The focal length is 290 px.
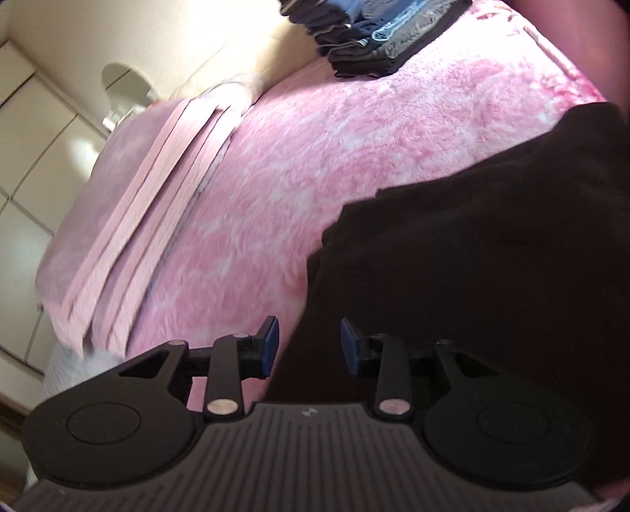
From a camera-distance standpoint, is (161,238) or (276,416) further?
(161,238)

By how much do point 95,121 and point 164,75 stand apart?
87.5 cm

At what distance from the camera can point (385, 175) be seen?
34.0 cm

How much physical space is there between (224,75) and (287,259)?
1220 millimetres

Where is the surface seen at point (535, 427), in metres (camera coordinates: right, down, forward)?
(0.052, 0.039, 0.046)

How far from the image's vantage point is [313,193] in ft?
1.374

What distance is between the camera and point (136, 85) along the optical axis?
57.23 inches

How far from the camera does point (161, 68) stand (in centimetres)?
133.1

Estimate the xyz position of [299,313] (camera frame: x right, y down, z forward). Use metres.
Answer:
(-0.014, 0.056, 0.308)

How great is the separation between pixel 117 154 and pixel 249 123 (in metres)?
0.450

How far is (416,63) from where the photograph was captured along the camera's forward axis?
1.471 feet

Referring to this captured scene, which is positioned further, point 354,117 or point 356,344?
point 354,117

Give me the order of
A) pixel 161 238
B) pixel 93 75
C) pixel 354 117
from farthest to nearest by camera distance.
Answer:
pixel 93 75, pixel 161 238, pixel 354 117

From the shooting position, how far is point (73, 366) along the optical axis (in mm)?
490

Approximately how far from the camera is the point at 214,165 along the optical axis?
0.818 m

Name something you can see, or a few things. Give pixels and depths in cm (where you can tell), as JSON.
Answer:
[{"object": "pink fleece bed cover", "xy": [315, 157], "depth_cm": 47.9}, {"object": "folded pink quilt", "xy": [130, 220], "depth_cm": 58.5}, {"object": "dark garment", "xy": [491, 256]}]

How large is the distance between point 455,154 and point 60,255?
830 millimetres

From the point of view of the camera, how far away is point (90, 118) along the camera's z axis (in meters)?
1.648
